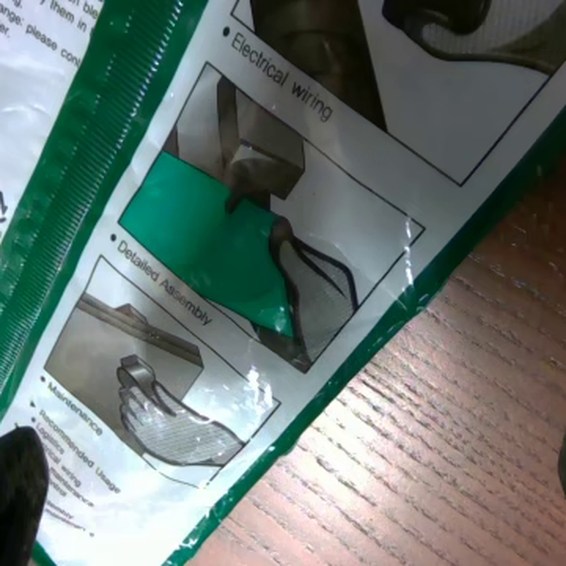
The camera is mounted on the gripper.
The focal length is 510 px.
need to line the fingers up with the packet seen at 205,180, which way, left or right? Left!
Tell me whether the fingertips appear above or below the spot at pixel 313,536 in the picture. Above.
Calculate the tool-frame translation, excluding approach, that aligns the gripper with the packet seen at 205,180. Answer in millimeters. Left: 18 mm and up: 47 mm.
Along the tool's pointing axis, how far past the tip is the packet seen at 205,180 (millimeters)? Approx. 31 mm.
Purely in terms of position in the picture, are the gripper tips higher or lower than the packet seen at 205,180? Lower.
